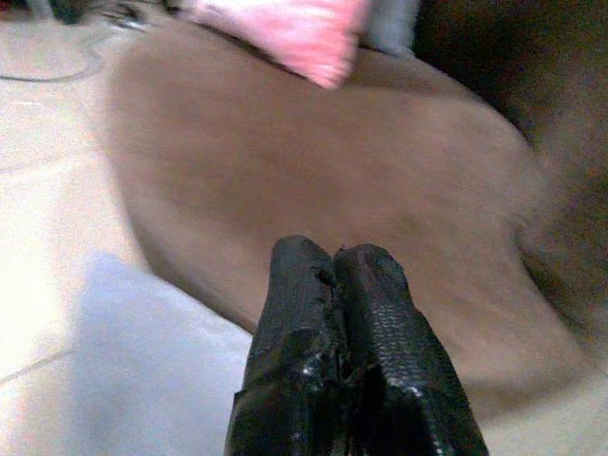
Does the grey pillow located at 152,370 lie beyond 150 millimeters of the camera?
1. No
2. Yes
2. Yes
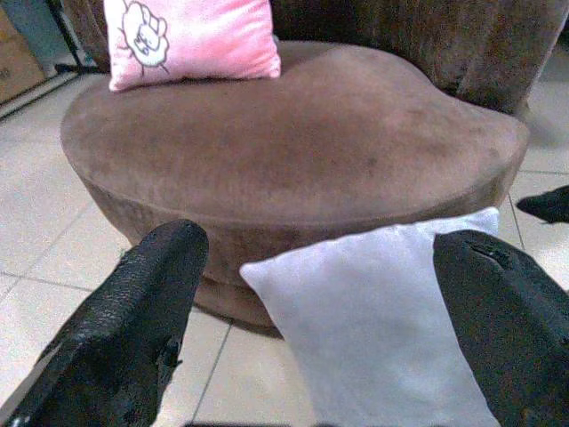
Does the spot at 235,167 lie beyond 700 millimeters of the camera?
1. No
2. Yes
1. No
